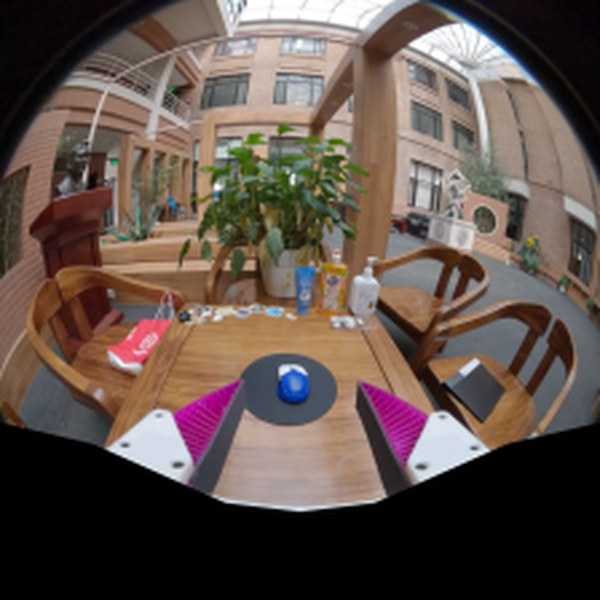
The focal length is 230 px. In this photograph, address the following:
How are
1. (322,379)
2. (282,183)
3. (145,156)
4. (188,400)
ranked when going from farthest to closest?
(145,156), (282,183), (322,379), (188,400)

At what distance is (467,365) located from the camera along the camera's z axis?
75.2 cm

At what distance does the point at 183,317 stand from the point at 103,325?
4.227 feet

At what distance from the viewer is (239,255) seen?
103.8cm

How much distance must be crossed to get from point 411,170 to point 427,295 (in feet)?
24.26

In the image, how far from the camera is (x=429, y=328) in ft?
3.09

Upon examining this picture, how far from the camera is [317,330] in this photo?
0.69m

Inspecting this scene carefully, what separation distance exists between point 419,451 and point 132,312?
2.28 meters

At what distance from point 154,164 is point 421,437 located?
7.36 metres

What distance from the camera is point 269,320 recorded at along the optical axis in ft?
2.40

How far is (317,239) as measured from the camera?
1141 millimetres

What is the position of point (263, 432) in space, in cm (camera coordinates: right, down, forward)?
(-6.6, 24.1, 37.2)

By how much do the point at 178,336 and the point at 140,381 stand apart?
19.9cm

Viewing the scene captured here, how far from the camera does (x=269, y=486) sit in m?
0.27

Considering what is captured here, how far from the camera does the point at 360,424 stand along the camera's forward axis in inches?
15.63

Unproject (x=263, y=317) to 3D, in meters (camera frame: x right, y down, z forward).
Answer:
(-0.116, 0.057, 0.740)

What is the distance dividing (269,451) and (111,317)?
179.5cm

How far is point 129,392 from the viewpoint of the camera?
1.273 feet

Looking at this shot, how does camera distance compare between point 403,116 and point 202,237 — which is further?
point 403,116

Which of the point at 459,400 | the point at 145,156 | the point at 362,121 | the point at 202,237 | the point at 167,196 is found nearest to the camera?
the point at 459,400

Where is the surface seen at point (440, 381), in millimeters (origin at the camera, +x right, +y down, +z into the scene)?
(510, 299, 702)

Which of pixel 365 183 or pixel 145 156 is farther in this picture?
pixel 145 156

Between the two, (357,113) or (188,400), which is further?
(357,113)
